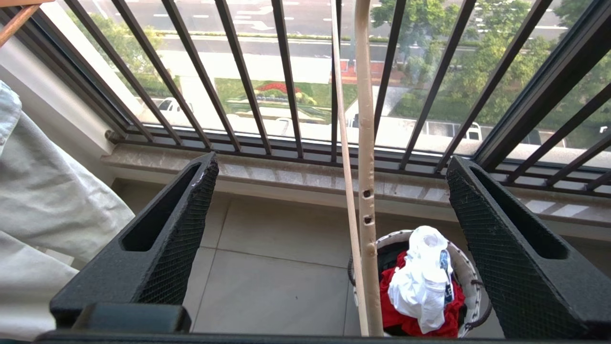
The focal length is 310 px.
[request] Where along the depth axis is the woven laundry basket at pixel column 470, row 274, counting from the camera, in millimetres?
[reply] Close to 976 mm.
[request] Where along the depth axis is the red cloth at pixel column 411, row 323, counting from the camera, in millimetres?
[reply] Close to 926 mm.
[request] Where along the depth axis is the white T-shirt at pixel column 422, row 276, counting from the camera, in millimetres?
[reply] Close to 855 mm.
